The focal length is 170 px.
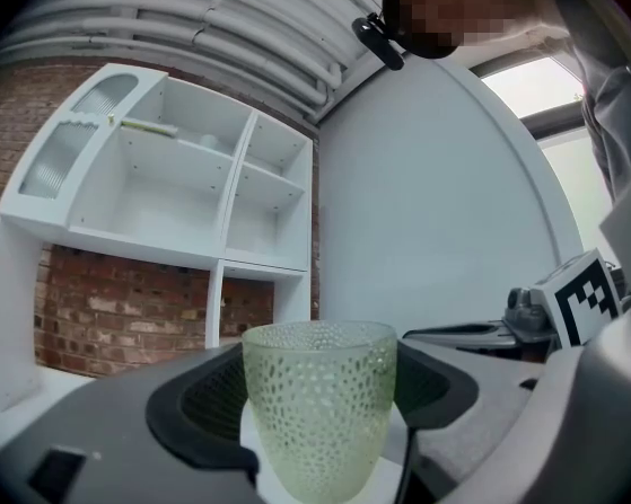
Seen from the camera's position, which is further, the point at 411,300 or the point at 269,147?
the point at 269,147

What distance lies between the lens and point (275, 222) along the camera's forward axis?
0.809 metres

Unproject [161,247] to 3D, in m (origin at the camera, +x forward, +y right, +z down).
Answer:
(0.324, -0.358, -0.016)

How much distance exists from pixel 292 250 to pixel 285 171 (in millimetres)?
484

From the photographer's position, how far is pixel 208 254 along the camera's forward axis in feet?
1.274

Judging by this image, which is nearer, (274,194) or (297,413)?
(297,413)

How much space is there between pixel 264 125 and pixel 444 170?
77.7 cm

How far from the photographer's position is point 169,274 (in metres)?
0.537

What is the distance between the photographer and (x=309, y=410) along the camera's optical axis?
0.060 m

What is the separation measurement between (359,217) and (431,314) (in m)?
0.572

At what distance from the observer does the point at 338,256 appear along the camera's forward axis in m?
0.935

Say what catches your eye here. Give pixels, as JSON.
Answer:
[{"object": "cup", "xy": [321, 423]}]

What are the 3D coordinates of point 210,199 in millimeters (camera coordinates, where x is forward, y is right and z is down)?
(634, -432, -223)

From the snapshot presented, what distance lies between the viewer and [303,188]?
25.73 inches

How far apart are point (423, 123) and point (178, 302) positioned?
1.344 metres

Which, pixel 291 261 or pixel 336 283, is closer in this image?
pixel 291 261

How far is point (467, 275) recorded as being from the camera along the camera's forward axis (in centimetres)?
44.6

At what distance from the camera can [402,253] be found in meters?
0.656
